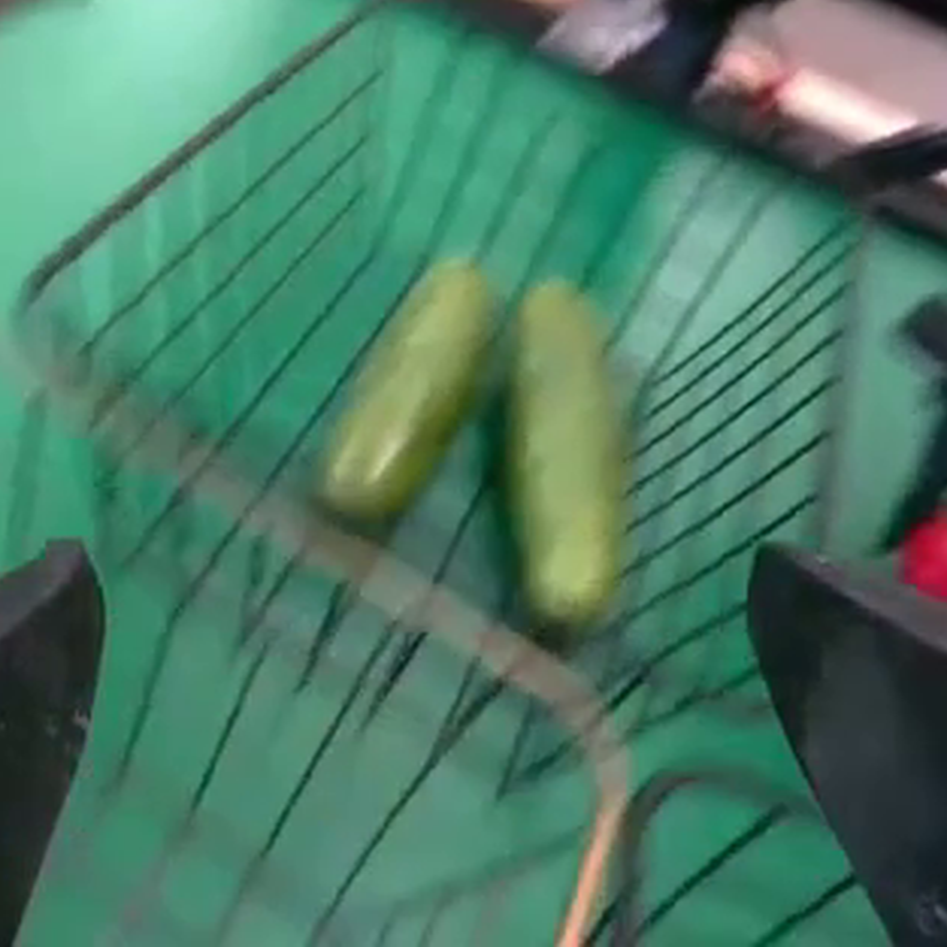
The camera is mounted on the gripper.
Input: Looking at the picture, what's the actual width of the cucumber at pixel x=406, y=412 (inches)? Roughly is fine. Format: JSON
Output: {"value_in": 2}
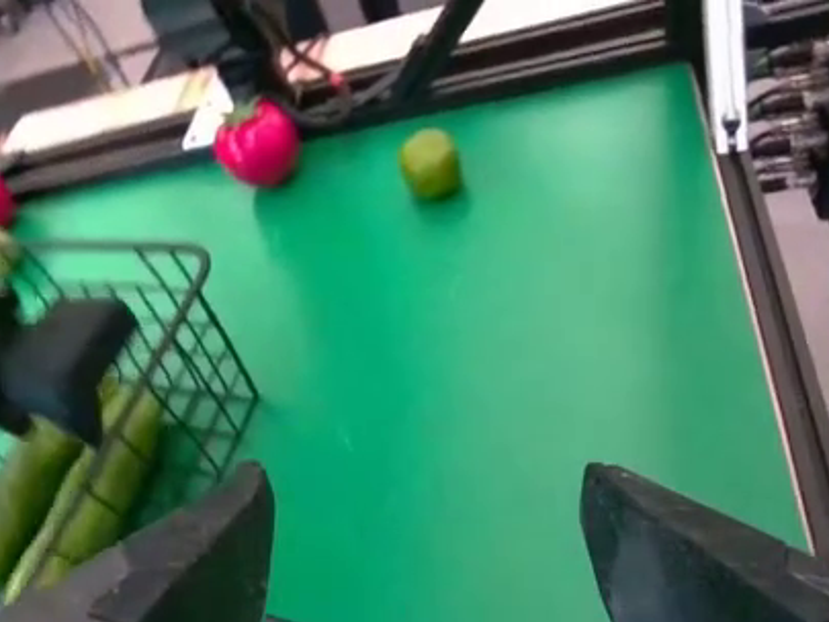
Input: Looking at the picture, what's the actual width of the red tomato at pixel x=256, y=140 (inches)? Roughly is fine. Format: JSON
Output: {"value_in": 3}
